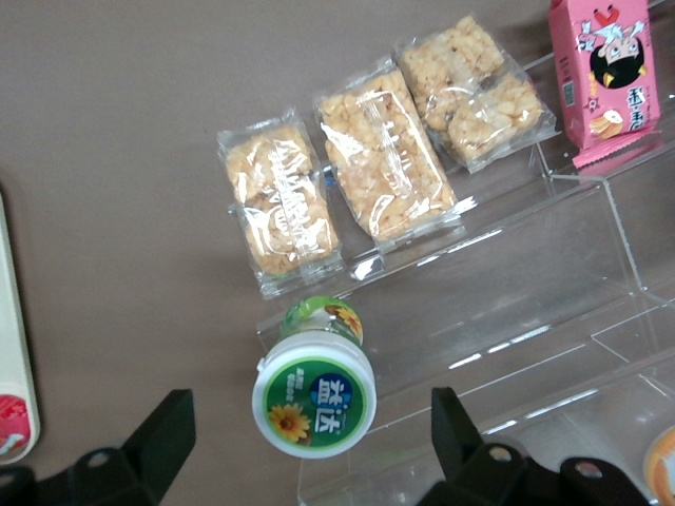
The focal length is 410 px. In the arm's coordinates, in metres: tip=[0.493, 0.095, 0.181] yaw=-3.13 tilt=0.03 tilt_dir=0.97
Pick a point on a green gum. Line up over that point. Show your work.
Green gum: at (313, 392)
Spot straight below the gripper: (320, 371)
Gap right in the image ≈ -0.003 m
Gap up in the image ≈ -0.010 m
Image right, in the arm's axes = (cos(yaw), sin(yaw)) = (cos(-3.13), sin(-3.13)) = (-1.000, -0.012)
Image up, in the arm's axes = (-sin(yaw), cos(yaw)) = (0.012, -1.000)
Move = gap right · image right + gap up · image up = -0.003 · (-1.000, -0.012) + (-0.010) · (0.012, -1.000) = (0.003, 0.010) m
New position = tip + move = (0.493, 0.095) + (0.003, 0.010) = (0.496, 0.105) m
Distance to move = √(0.003² + 0.010²) = 0.010 m
Lined up before moving (within 0.02 m)? 0.010 < 0.02, so yes
